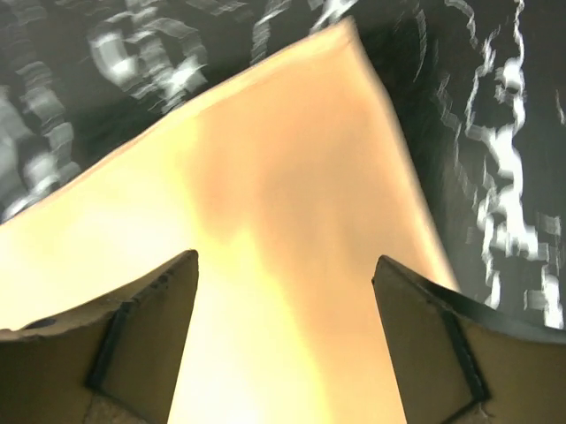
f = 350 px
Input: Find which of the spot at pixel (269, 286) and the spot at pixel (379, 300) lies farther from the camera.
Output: spot at pixel (269, 286)
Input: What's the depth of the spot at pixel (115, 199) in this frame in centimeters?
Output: 20.7
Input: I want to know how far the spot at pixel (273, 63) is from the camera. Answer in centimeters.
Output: 16.7
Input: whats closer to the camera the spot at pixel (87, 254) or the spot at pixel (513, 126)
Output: spot at pixel (513, 126)
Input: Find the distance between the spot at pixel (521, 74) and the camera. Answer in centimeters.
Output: 14.9
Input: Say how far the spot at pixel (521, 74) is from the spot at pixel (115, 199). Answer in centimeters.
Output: 21.9
